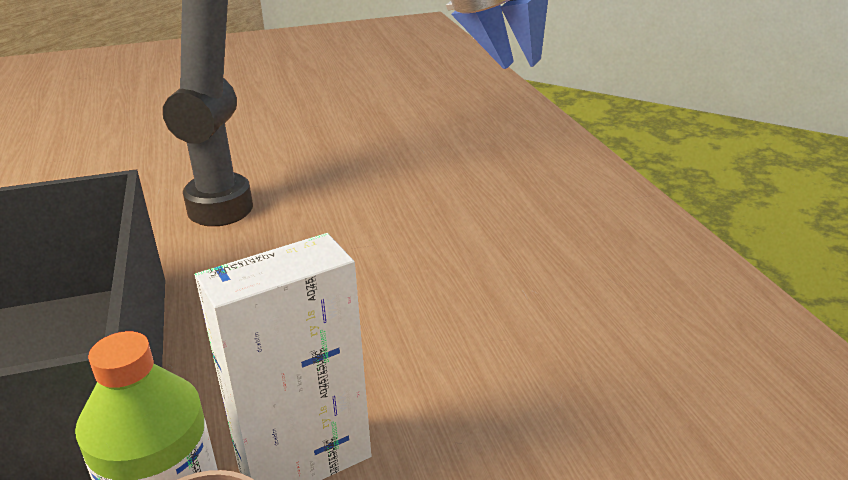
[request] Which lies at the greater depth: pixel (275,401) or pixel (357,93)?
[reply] pixel (357,93)
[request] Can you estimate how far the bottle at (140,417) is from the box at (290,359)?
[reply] around 0.091 m
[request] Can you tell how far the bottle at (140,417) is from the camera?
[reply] around 0.391 m
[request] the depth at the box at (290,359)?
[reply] around 0.445 m
